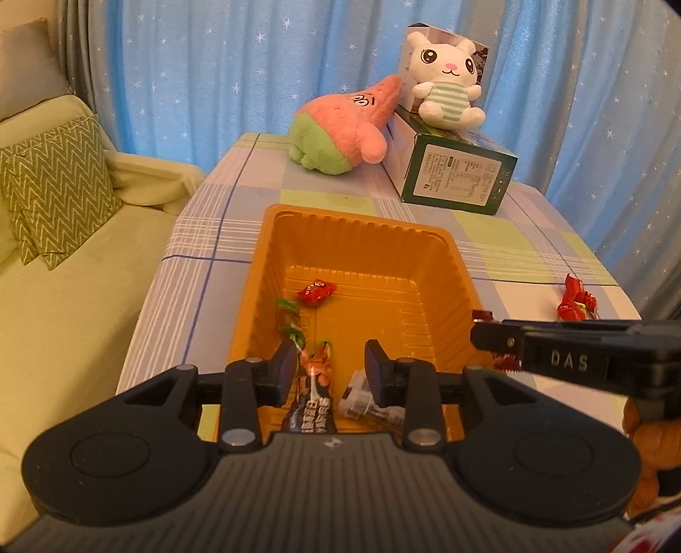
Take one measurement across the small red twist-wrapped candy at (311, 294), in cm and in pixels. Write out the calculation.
Physical size ~ 3.4 cm
Edge pixels: (303, 302), (328, 282)
Size in the image = sqrt((328 - 303)**2 + (302 - 282)**2) = 32 px
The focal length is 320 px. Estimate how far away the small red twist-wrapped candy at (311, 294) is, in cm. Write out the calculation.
Depth = focal length * physical size / size in the image = 320 * 3.4 / 32 = 34.0 cm
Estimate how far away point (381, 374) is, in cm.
10.1
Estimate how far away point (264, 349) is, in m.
0.247
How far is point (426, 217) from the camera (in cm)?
50.7
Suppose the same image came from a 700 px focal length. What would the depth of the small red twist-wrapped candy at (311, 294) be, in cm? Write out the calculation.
Depth = focal length * physical size / size in the image = 700 * 3.4 / 32 = 74.4 cm
